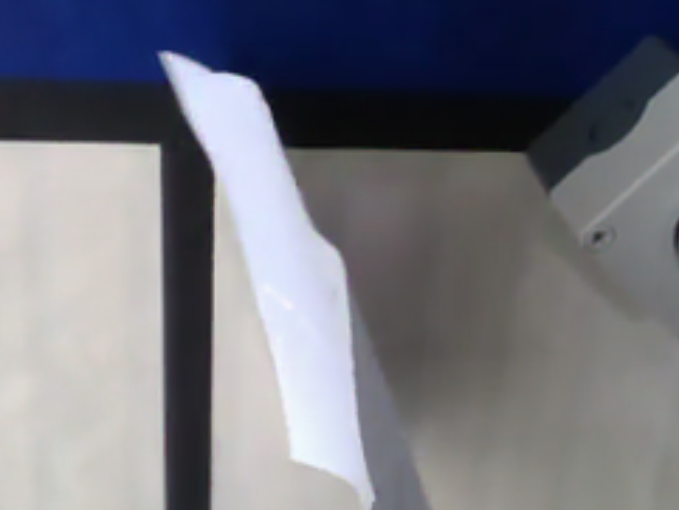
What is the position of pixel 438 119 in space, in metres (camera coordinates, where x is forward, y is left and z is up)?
(0.513, -0.040, 0.055)

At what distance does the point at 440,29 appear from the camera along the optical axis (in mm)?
496

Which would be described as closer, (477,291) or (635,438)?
(477,291)

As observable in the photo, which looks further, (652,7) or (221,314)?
(221,314)

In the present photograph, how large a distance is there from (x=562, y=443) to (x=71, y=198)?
0.821 ft

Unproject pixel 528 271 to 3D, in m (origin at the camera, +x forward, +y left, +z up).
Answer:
(0.548, -0.082, -0.007)

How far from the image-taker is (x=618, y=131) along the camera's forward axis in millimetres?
472

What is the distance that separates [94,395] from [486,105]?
0.21 meters

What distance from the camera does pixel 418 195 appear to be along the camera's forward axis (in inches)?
20.75

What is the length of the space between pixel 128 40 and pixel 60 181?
6.4 cm

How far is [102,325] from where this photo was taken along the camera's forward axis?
21.24 inches

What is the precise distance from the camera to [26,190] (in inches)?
20.05

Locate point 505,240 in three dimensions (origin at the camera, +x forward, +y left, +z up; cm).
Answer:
(54.1, -7.1, 0.6)

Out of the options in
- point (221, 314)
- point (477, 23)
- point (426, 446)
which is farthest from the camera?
point (426, 446)

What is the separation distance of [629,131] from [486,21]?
0.243ft

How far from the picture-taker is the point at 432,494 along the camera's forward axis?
0.60 m

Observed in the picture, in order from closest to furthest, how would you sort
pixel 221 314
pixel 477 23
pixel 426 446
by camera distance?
pixel 477 23 < pixel 221 314 < pixel 426 446

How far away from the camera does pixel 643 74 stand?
489 mm

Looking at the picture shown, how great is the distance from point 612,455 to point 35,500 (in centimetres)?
26.7

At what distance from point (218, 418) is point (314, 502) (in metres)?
0.07

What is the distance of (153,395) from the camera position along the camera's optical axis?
0.56m

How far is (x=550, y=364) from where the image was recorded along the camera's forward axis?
0.57m

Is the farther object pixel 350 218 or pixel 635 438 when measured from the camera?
pixel 635 438
